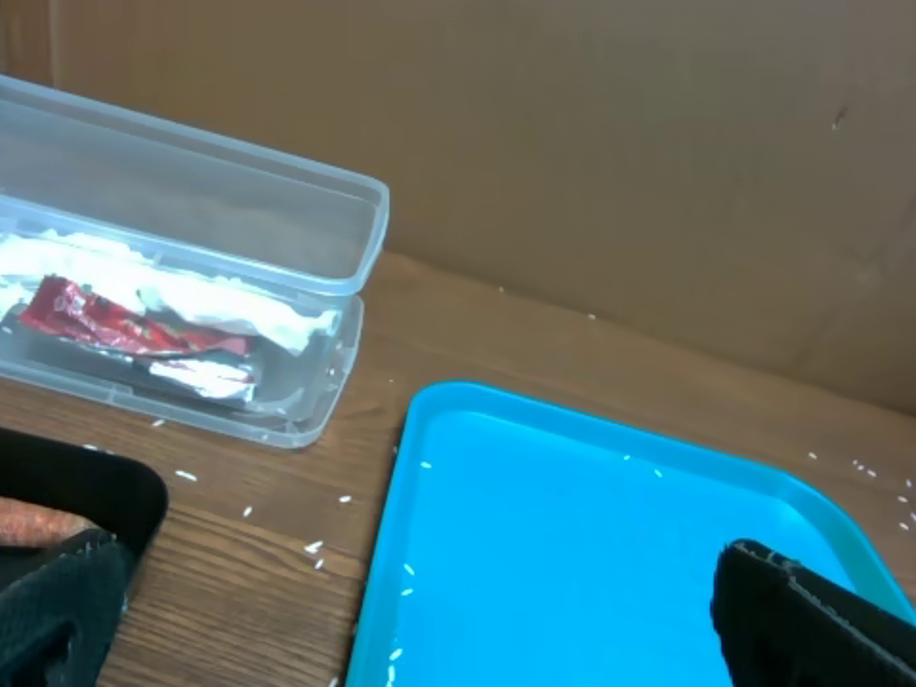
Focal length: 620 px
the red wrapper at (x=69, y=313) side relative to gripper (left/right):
left
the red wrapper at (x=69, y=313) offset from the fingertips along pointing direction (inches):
9.2
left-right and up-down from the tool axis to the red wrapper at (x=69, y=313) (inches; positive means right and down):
-7.4, 2.3
